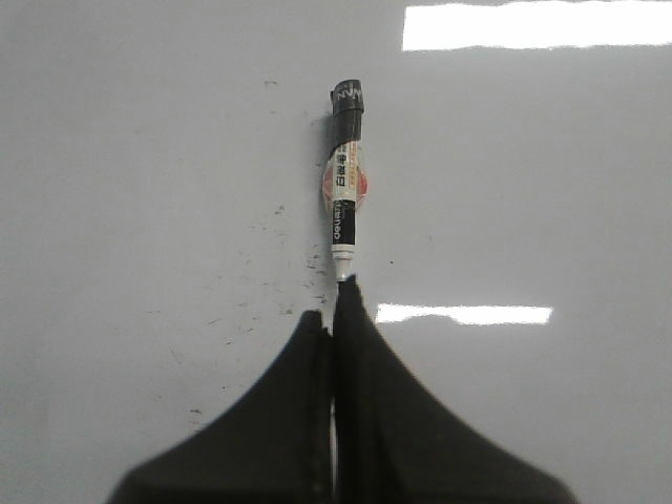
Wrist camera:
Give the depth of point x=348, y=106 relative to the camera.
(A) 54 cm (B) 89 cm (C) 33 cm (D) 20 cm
(C)
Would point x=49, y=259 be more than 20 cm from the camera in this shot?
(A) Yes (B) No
(A)
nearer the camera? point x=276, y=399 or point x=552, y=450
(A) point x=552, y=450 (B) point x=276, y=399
(B)
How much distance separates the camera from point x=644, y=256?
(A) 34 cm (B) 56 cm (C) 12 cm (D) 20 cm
(A)
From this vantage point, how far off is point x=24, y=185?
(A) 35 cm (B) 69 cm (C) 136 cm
(A)
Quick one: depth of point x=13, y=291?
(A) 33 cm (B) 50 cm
(A)
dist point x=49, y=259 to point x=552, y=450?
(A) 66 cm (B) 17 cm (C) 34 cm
(C)
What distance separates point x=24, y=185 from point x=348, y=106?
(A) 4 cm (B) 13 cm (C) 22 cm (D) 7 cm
(C)
